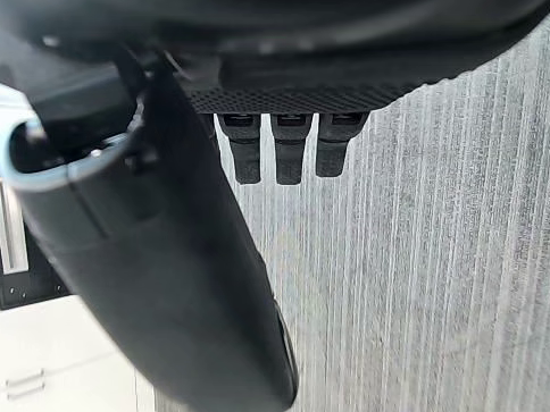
From the lens, the surface at (x=428, y=211) is about 66.8 cm away.
The estimated depth of the surface at (x=66, y=97) from the camera is 5.0 cm.
From the viewpoint of this photo, the surface at (x=374, y=93) is 7.0 cm away.
